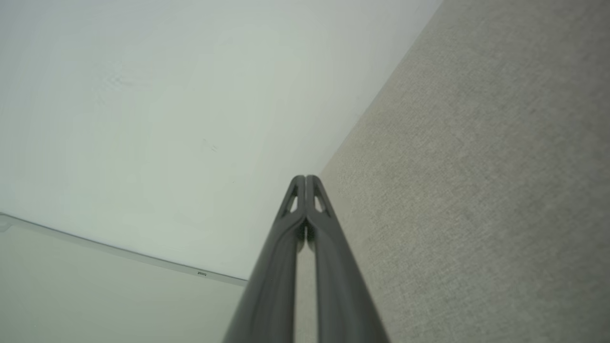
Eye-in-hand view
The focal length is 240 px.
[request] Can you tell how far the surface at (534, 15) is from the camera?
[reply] 16.7 centimeters
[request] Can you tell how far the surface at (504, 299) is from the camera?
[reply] 12.6 centimeters
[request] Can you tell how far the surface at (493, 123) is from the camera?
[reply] 16.9 centimeters
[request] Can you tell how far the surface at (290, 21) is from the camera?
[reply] 48.2 centimeters
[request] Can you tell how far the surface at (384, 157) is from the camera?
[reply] 28.1 centimeters
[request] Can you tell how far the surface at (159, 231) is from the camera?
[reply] 91.2 centimeters
